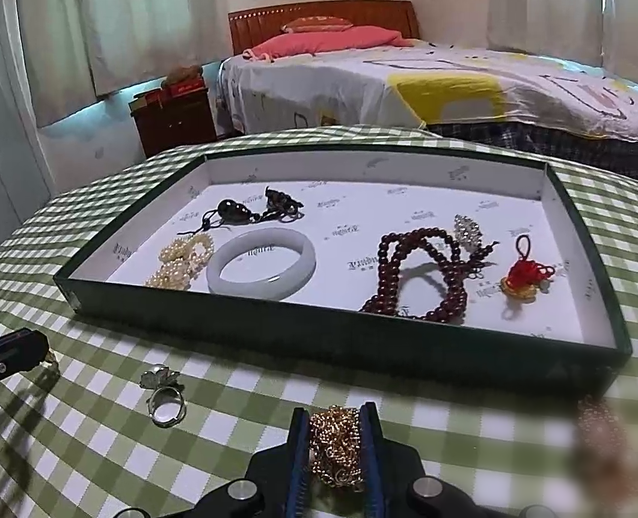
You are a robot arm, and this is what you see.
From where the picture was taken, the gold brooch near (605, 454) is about 0.09 meters away.
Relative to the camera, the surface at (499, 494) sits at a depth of 0.10 meters.
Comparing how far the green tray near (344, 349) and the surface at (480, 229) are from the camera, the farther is the surface at (480, 229).
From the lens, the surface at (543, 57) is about 1.41 meters away.
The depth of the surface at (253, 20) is 2.07 meters.
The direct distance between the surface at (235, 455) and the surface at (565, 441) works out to 0.14 meters.
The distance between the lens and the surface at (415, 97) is 0.51 meters.
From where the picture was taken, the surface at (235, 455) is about 0.13 meters away.
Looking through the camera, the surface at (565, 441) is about 0.11 meters away.
